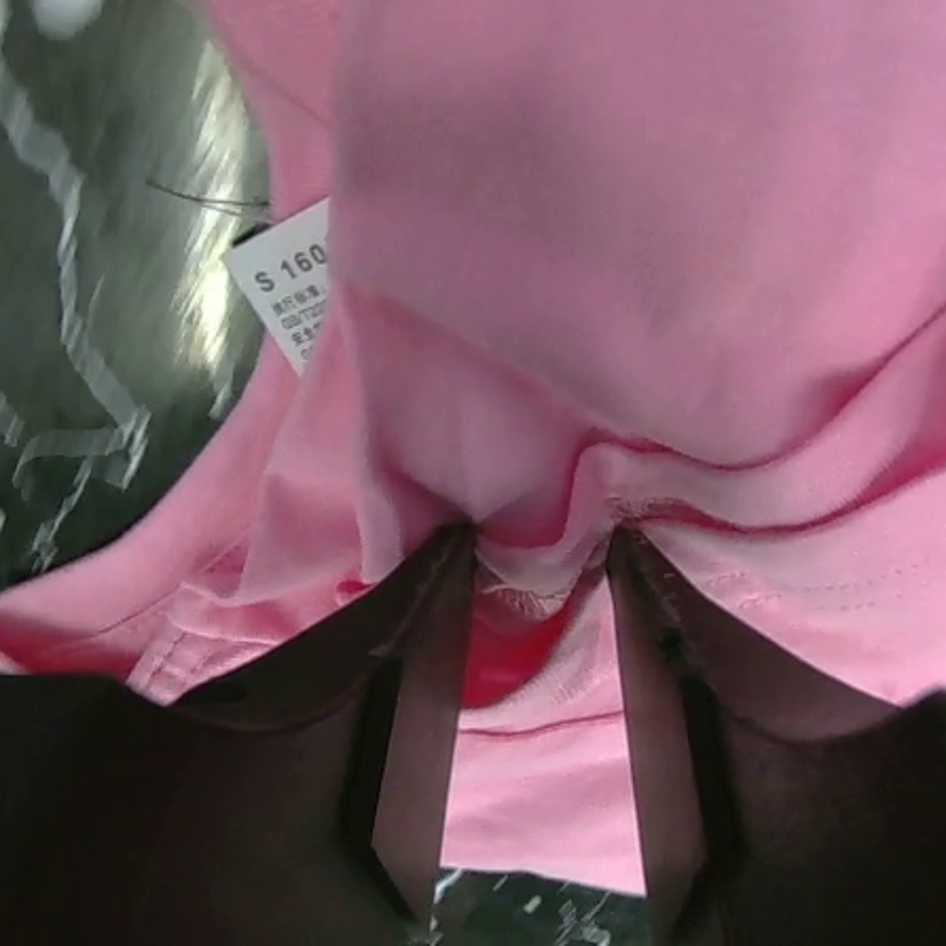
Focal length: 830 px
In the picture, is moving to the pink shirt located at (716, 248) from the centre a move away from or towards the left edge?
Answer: away from
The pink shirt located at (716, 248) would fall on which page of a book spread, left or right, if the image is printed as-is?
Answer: right
